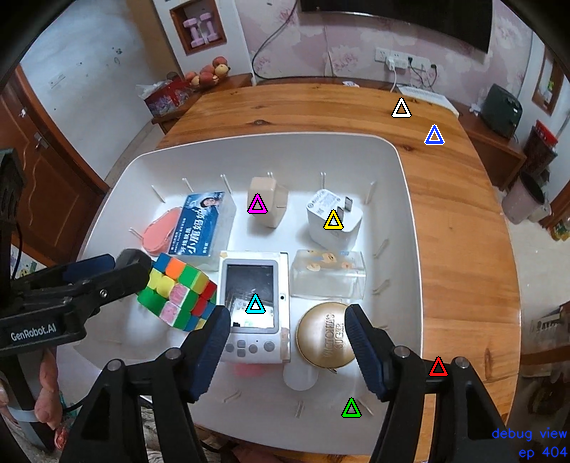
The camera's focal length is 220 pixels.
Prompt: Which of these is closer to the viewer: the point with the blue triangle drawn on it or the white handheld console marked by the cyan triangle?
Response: the white handheld console marked by the cyan triangle

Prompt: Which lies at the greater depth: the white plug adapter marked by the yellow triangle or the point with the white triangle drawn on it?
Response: the point with the white triangle drawn on it

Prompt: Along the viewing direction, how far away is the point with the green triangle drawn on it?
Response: about 15.1 centimeters

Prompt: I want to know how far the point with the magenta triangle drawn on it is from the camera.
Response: about 19.4 centimeters

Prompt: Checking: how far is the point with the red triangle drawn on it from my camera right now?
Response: about 6.5 centimeters

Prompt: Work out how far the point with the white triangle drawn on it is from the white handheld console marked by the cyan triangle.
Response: about 45.8 centimeters

